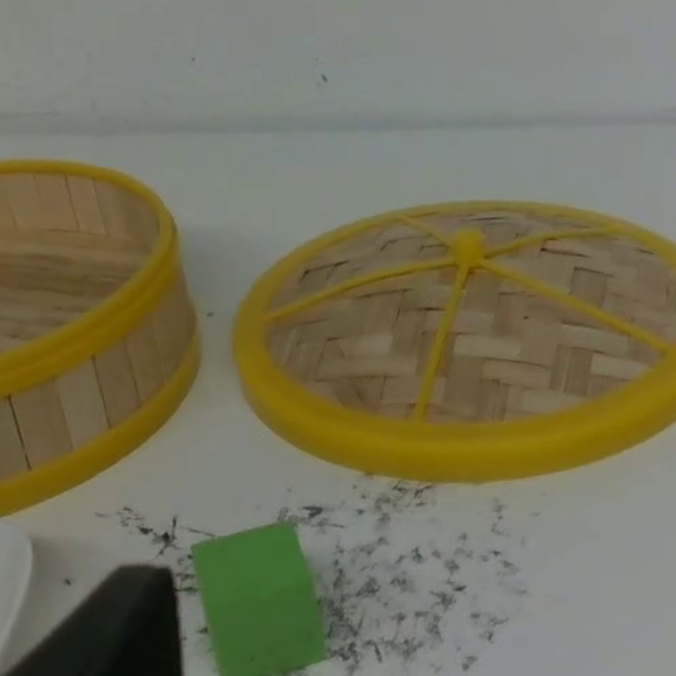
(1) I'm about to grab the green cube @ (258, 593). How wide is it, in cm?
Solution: 3.4 cm
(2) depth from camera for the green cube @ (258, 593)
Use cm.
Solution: The depth is 38.9 cm.
